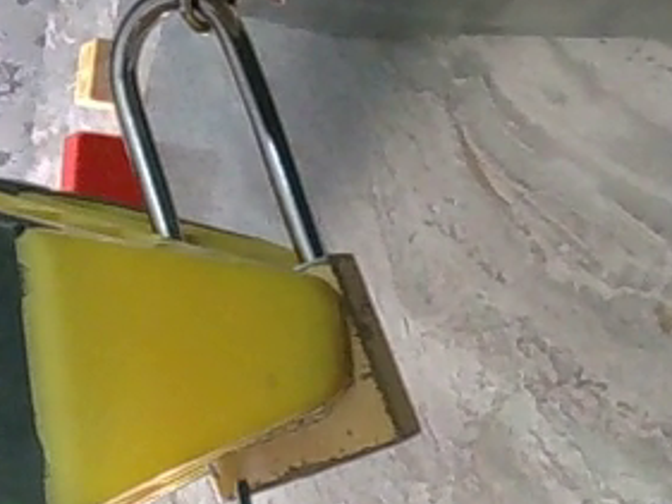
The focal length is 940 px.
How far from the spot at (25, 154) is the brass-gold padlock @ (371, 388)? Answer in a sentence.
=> Between the brass-gold padlock @ (371, 388) and the spot at (25, 154), the distance is 60.0 cm.
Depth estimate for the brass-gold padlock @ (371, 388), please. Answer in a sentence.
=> The brass-gold padlock @ (371, 388) lies at roughly 11.8 cm from the camera.
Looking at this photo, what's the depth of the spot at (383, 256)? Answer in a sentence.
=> The spot at (383, 256) sits 21.6 cm from the camera.
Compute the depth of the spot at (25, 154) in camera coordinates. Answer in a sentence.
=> The range from the camera to the spot at (25, 154) is 66.5 cm.
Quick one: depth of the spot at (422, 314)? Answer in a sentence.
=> Along the camera's viewing axis, the spot at (422, 314) is 20.0 cm out.
